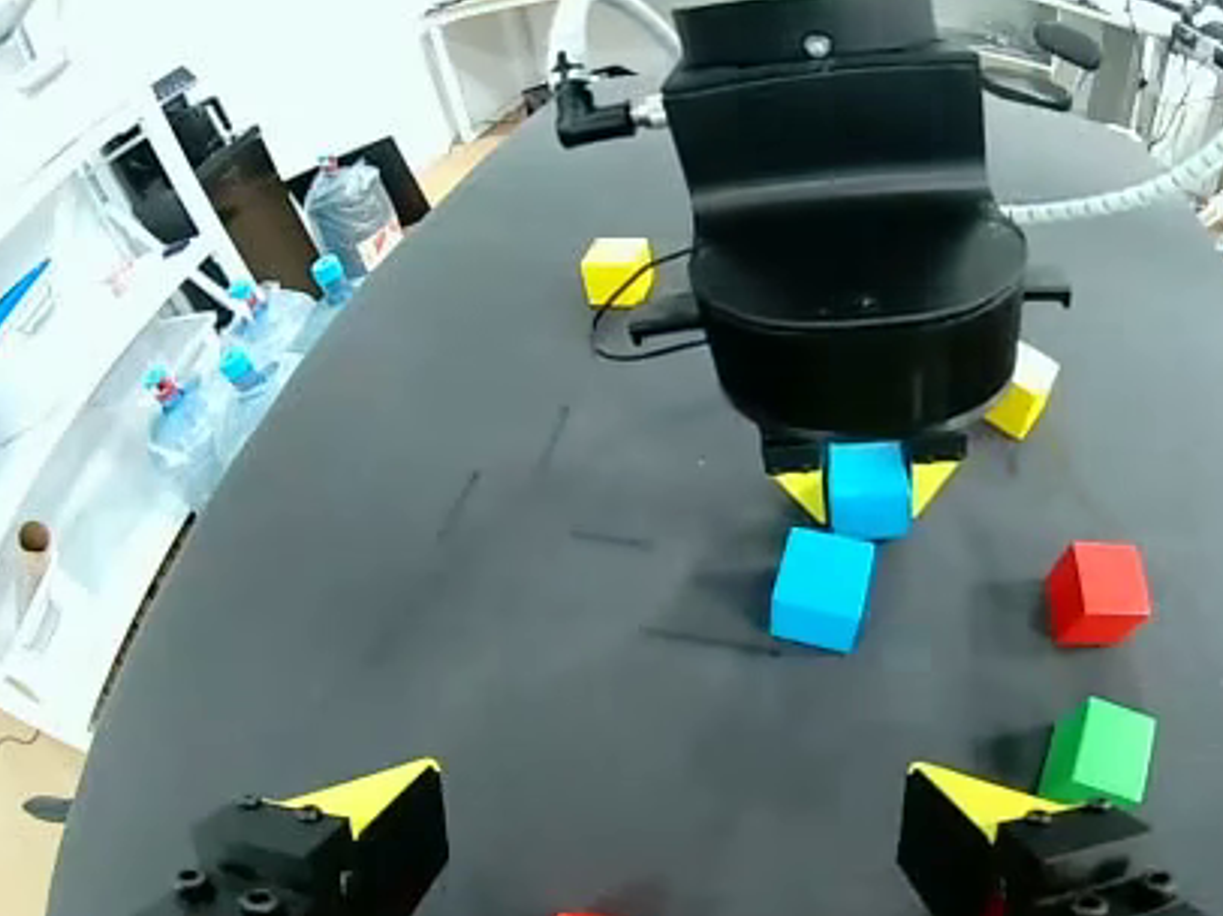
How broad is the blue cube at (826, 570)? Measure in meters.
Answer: 0.030 m
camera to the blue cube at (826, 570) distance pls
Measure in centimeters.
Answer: 20.7 cm
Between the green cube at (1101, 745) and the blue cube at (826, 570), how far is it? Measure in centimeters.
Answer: 11.1 cm
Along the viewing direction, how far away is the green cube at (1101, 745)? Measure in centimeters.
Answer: 16.0 cm
